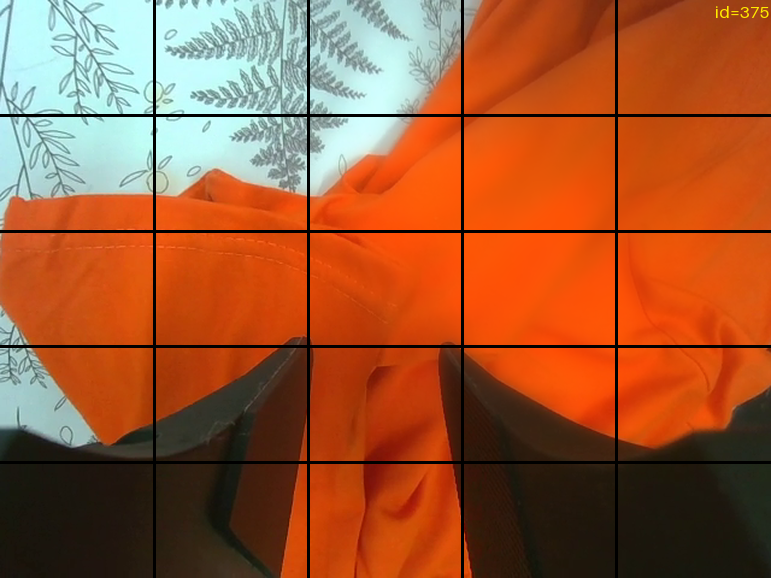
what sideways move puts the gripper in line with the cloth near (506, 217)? 2.0 inches to the right.
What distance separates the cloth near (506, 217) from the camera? 7.1 inches.
